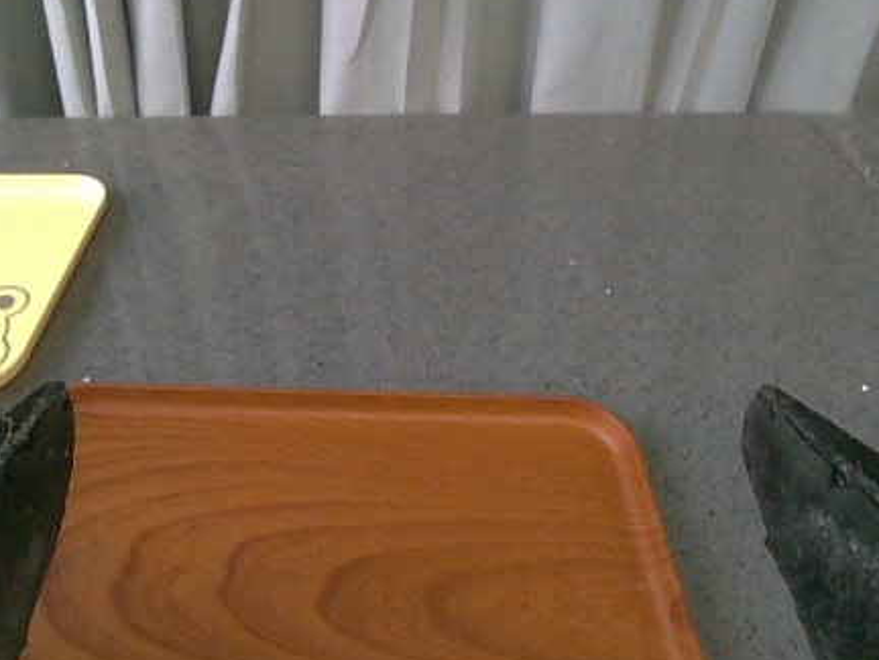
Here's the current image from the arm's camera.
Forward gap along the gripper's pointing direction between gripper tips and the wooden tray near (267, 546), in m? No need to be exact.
0.16 m
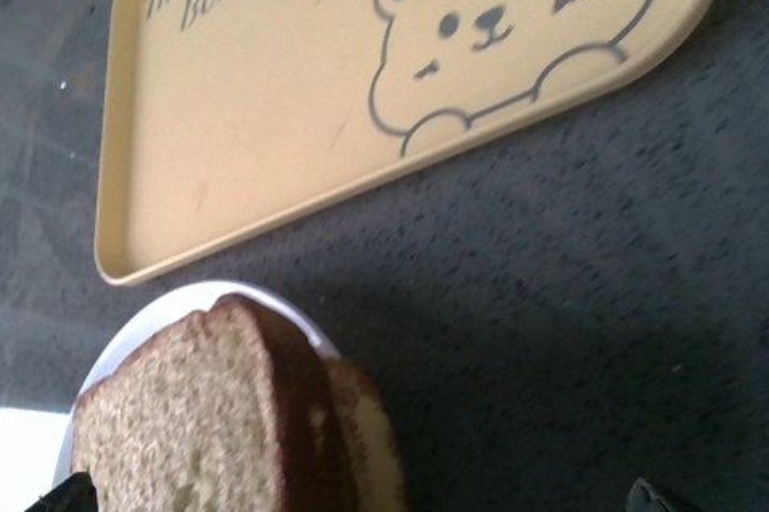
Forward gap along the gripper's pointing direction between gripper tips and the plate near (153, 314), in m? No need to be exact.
0.17 m
